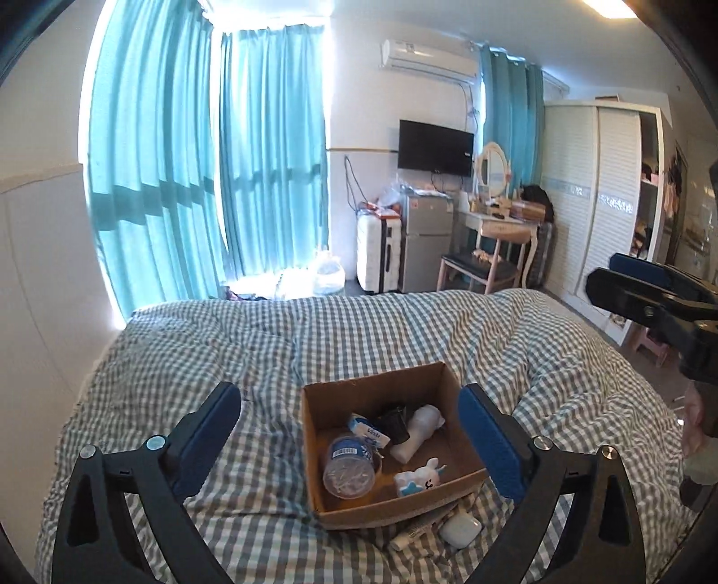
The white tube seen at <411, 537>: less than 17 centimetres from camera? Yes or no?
No.
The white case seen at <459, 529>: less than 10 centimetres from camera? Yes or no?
No.
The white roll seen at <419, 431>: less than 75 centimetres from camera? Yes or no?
Yes.
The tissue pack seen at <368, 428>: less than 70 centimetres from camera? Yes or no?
Yes.
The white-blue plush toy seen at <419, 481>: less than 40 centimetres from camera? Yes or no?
Yes.
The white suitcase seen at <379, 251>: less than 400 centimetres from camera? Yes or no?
Yes.
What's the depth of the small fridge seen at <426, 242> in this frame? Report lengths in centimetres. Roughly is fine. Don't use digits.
Two hundred five centimetres.
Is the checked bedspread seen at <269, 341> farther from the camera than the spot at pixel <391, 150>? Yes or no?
No.
